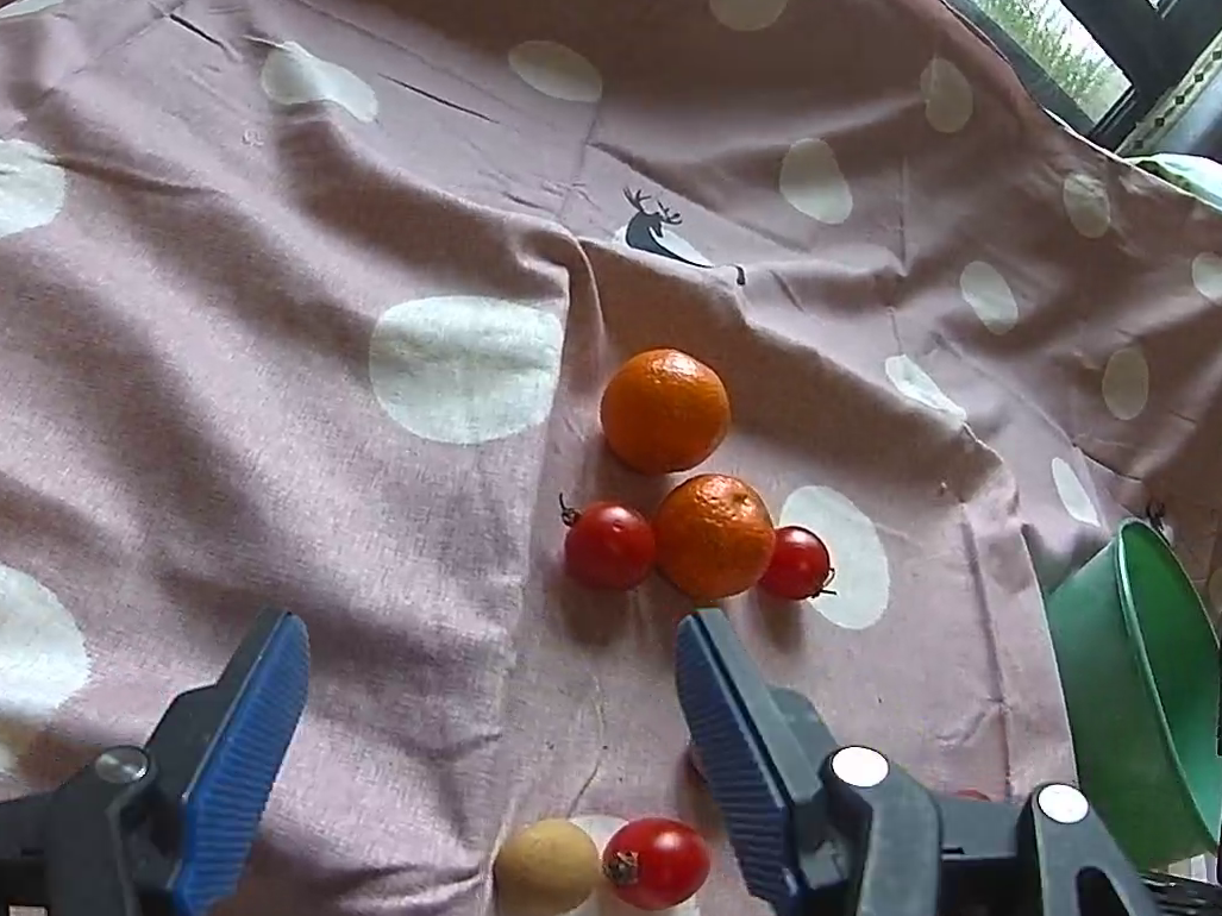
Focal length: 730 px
breadth of the orange at [663, 408]: 4.5 centimeters.
which nearer the green bowl or the tomato at [656, 865]: The tomato.
